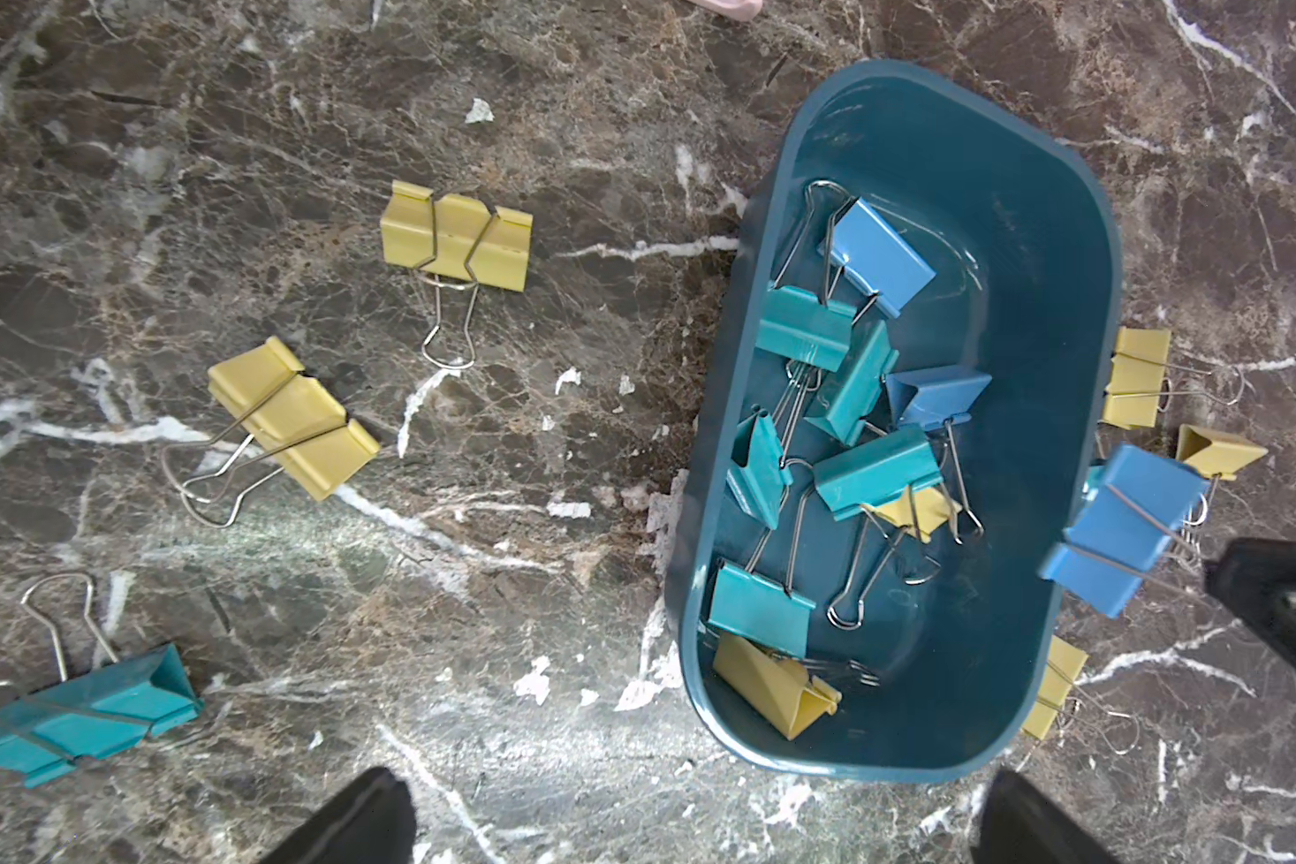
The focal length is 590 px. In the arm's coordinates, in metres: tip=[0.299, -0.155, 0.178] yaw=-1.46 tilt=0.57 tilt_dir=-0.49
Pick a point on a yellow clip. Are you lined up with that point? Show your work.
Yellow clip: pixel (783, 692)
Where the gripper would land: (557, 589)
Gap right in the picture: about 0.077 m
Gap up in the picture: about -0.032 m
Picture right, in the arm's axes = (cos(yaw), sin(yaw)) = (cos(-1.46), sin(-1.46)) = (0.111, -0.994)
Picture up, in the arm's axes = (-sin(yaw), cos(yaw)) = (0.994, 0.111)
Move = gap right * picture right + gap up * picture up = 0.077 * (0.111, -0.994) + (-0.032) * (0.994, 0.111) = (-0.023, -0.080) m
Goal = tip + move = (0.299, -0.155) + (-0.023, -0.080) = (0.276, -0.235) m
Length of the move = sqrt((-0.023)^2 + (-0.080)^2) = 0.083 m
Lined up (within 0.02 m)? 0.083 >= 0.02, so no
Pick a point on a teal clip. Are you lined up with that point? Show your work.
Teal clip: pixel (865, 474)
Where the gripper would land: (557, 589)
Gap right in the picture: about 0.130 m
Gap up in the picture: about 0.044 m
Picture right, in the arm's axes = (cos(yaw), sin(yaw)) = (cos(-1.46), sin(-1.46)) = (0.111, -0.994)
Picture up, in the arm's axes = (-sin(yaw), cos(yaw)) = (0.994, 0.111)
Move = gap right * picture right + gap up * picture up = 0.130 * (0.111, -0.994) + 0.044 * (0.994, 0.111) = (0.058, -0.124) m
Goal = tip + move = (0.299, -0.155) + (0.058, -0.124) = (0.357, -0.279) m
Length of the move = sqrt(0.058^2 + (-0.124)^2) = 0.137 m
Lined up (within 0.02 m)? 0.137 >= 0.02, so no
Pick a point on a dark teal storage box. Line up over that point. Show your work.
Dark teal storage box: pixel (1001, 206)
Where the gripper would land: (557, 589)
Gap right in the picture: about 0.192 m
Gap up in the picture: about 0.158 m
Picture right, in the arm's axes = (cos(yaw), sin(yaw)) = (cos(-1.46), sin(-1.46)) = (0.111, -0.994)
Picture up, in the arm's axes = (-sin(yaw), cos(yaw)) = (0.994, 0.111)
Move = gap right * picture right + gap up * picture up = 0.192 * (0.111, -0.994) + 0.158 * (0.994, 0.111) = (0.178, -0.173) m
Goal = tip + move = (0.299, -0.155) + (0.178, -0.173) = (0.477, -0.328) m
Length of the move = sqrt(0.178^2 + (-0.173)^2) = 0.248 m
Lined up to begin with (within 0.02 m)? 0.248 >= 0.02, so no
